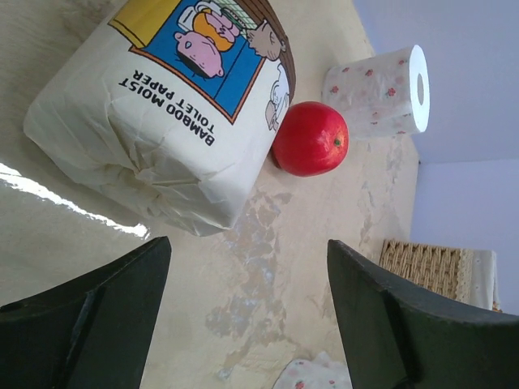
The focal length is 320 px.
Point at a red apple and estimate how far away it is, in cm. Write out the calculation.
Location: (310, 142)
Opposite edges: (298, 175), (327, 106)
Apparent size = √((327 - 298)² + (175 - 106)²) = 75 px
Actual size ≈ 7.3 cm
Distance from the camera = focal length × actual size / apparent size = 320 × 7.3 / 75 = 31.1 cm
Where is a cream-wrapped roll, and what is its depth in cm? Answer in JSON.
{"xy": [160, 117], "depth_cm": 12.2}
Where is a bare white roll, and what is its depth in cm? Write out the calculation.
Location: (379, 93)
Opposite edges: (370, 58), (382, 136)
Apparent size = √((382 - 370)² + (136 - 58)²) = 79 px
Actual size ≈ 10.1 cm
Distance from the camera = focal length × actual size / apparent size = 320 × 10.1 / 79 = 40.9 cm
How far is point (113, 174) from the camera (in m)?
0.170
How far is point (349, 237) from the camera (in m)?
0.506
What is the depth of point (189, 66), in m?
0.133
